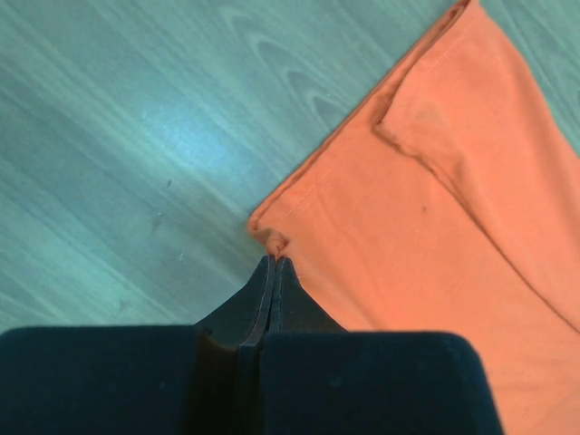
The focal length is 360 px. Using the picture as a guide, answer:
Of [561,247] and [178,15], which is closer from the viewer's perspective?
[178,15]

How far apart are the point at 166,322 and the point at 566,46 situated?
1.236ft

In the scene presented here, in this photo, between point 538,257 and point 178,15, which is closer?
point 178,15

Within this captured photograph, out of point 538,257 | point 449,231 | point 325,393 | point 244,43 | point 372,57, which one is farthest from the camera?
point 538,257

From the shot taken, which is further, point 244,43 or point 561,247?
point 561,247

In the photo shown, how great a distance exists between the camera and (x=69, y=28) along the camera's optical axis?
0.659ft

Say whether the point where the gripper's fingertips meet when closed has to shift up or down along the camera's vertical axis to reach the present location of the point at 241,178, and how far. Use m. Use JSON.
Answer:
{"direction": "up", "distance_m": 0.047}

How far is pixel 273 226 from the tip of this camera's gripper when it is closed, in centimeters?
9.1

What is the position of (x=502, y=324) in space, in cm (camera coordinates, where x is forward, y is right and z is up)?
(29.8, 17.8, -8.7)

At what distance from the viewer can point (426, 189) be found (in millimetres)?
268

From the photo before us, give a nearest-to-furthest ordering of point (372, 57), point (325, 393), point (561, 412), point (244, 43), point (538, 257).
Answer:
1. point (325, 393)
2. point (244, 43)
3. point (372, 57)
4. point (538, 257)
5. point (561, 412)

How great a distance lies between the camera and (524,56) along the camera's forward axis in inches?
11.06

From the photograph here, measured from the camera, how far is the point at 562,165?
299 millimetres

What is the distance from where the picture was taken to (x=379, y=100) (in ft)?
0.82

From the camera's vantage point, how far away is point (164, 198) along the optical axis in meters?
0.22

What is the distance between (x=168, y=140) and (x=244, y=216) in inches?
2.65

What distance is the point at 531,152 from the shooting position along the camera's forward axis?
290 mm

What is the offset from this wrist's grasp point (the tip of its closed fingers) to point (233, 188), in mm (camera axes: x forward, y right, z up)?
(83, -32, 40)

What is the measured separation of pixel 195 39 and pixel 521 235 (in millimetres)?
291

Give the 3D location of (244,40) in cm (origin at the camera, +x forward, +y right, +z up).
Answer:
(22.6, -3.1, 11.6)

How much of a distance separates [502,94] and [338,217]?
0.17 m

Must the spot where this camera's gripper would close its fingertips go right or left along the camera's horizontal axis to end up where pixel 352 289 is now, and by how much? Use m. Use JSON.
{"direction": "right", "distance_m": 0.050}

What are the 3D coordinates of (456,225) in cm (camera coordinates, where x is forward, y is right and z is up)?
(27.7, 12.9, -0.3)

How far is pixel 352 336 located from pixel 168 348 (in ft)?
0.06

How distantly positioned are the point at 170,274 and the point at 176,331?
0.21 meters

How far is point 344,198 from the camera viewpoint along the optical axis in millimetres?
250

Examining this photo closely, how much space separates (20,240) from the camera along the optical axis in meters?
0.20
